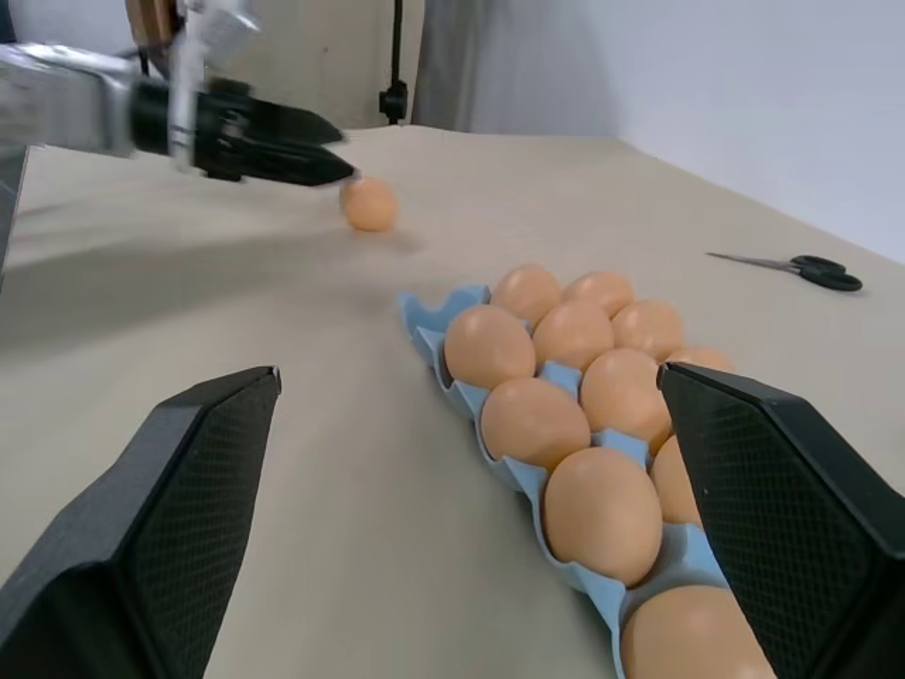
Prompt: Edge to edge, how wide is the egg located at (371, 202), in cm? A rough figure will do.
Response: 4 cm.

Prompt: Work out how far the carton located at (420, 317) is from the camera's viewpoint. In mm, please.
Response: 302 mm.

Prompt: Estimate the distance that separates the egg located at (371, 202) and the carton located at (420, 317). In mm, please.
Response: 159 mm.

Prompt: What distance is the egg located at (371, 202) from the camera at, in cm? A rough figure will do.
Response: 42 cm.

